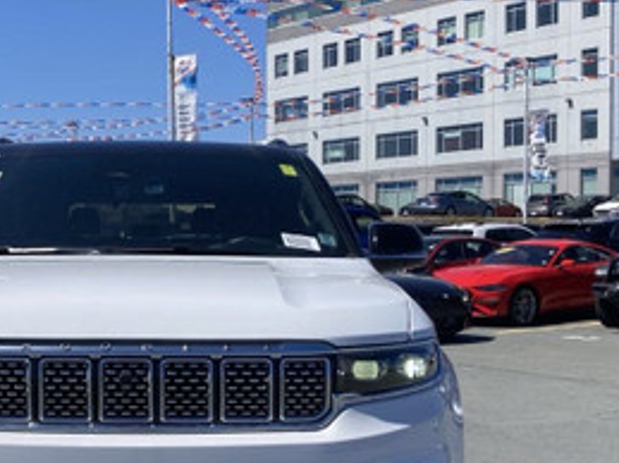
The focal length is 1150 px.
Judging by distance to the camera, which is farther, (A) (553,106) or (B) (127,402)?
(A) (553,106)

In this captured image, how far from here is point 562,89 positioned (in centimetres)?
6640

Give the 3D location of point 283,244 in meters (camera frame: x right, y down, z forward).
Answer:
(-0.11, 0.05, 4.54)

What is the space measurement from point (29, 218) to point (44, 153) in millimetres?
520

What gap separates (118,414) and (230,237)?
5.17ft

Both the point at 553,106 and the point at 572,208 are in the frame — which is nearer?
the point at 572,208

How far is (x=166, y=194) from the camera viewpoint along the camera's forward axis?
4686 mm

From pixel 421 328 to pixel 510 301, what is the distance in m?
16.1

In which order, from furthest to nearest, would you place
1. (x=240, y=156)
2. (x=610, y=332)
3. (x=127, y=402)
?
(x=610, y=332)
(x=240, y=156)
(x=127, y=402)

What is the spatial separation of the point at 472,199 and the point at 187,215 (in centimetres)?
5017

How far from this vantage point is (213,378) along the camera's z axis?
3112mm

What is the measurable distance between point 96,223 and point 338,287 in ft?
4.12

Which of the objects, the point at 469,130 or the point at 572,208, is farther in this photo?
the point at 469,130

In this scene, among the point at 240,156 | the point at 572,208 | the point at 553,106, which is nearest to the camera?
the point at 240,156

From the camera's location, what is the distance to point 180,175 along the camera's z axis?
483 cm

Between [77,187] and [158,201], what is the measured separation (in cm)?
35

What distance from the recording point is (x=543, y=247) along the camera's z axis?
2068cm

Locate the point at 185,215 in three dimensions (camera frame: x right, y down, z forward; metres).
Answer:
(-0.50, -0.06, 4.63)

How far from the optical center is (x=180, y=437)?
9.88 feet

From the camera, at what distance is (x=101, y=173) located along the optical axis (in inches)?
189

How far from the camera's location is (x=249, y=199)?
15.7 ft

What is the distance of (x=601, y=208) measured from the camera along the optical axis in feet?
177

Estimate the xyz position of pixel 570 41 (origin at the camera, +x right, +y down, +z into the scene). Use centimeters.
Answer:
(1379, -1010, 6433)
